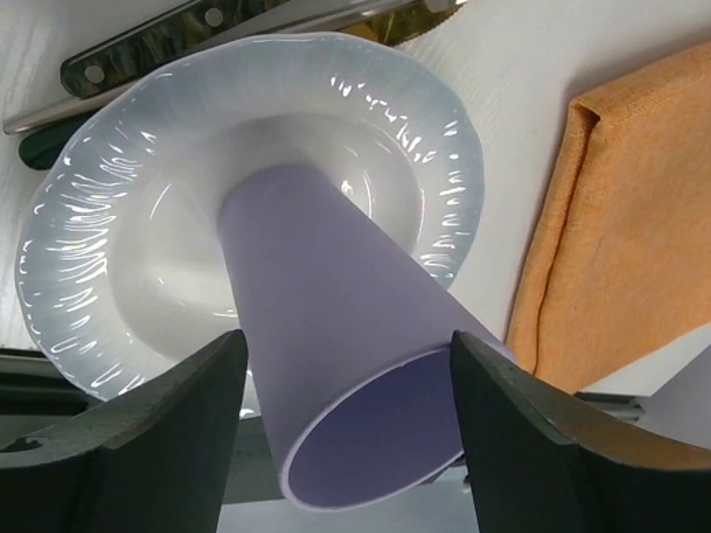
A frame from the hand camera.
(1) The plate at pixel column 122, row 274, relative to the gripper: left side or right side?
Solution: left
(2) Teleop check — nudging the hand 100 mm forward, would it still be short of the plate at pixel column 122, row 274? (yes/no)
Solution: no
